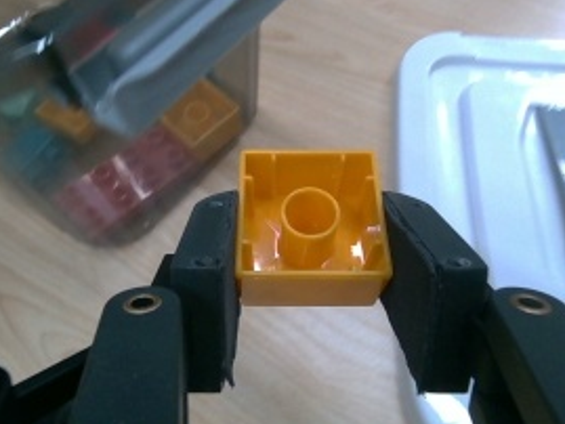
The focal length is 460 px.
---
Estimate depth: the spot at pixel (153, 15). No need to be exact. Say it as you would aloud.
Thirteen centimetres
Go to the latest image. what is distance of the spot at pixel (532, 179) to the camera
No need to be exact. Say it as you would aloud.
Twenty-two centimetres
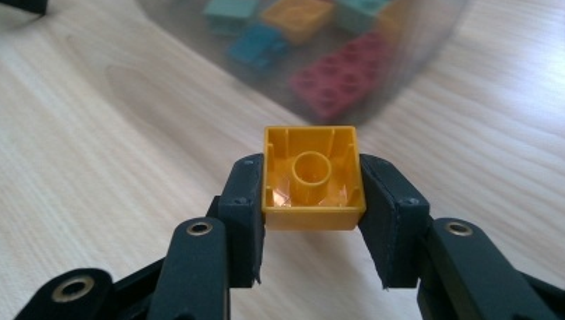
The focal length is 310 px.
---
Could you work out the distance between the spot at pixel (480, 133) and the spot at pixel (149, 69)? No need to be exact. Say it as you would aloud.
Twenty centimetres
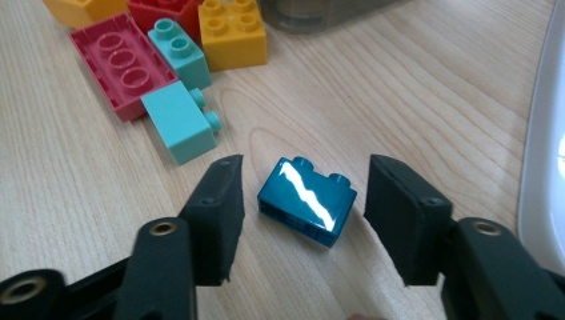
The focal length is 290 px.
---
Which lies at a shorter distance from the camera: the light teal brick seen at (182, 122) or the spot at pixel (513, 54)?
The light teal brick seen at (182, 122)
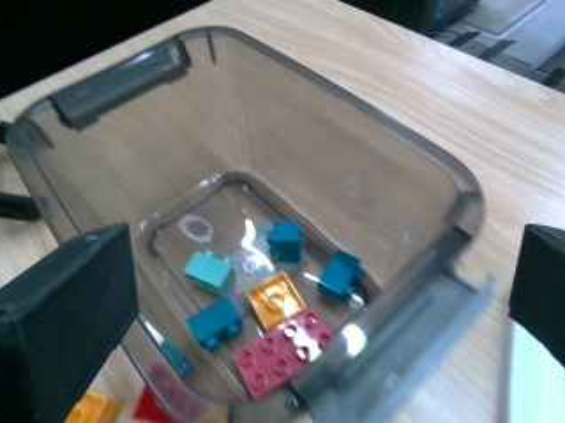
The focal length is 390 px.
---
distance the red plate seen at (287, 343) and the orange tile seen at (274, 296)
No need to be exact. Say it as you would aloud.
Three centimetres
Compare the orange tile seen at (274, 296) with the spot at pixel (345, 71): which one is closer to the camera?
The orange tile seen at (274, 296)
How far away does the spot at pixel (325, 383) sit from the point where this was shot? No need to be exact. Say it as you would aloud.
Thirteen centimetres
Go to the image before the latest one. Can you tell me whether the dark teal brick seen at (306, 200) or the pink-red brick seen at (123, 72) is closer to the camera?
The dark teal brick
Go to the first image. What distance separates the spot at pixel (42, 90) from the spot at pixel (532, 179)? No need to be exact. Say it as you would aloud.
Twenty-one centimetres
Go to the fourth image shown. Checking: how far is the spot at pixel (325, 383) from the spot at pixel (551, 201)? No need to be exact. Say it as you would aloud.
Twenty-nine centimetres
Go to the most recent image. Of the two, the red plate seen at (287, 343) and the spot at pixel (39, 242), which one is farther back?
The spot at pixel (39, 242)
